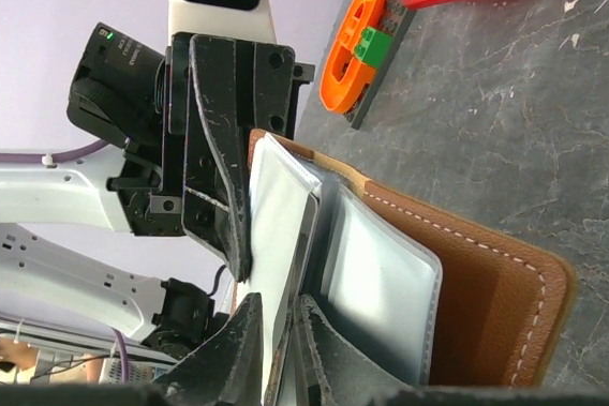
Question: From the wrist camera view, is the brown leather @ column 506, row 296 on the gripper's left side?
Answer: no

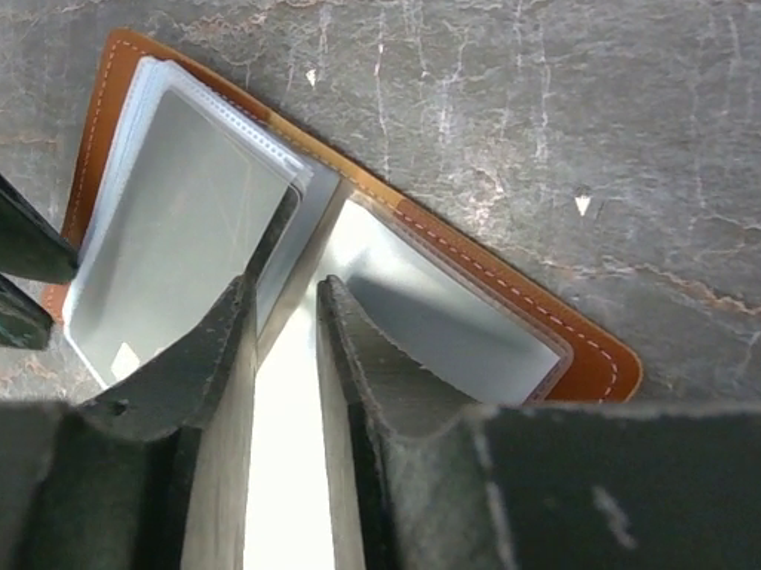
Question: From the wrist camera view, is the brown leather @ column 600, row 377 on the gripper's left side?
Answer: no

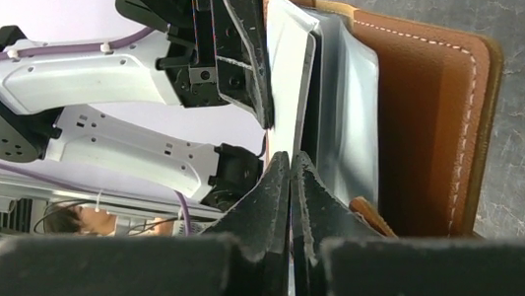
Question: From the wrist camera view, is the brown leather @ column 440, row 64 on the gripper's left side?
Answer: no

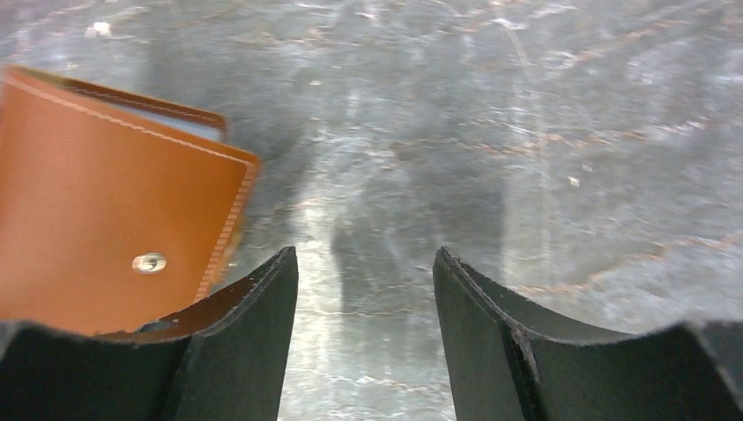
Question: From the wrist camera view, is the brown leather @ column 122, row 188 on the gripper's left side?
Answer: yes

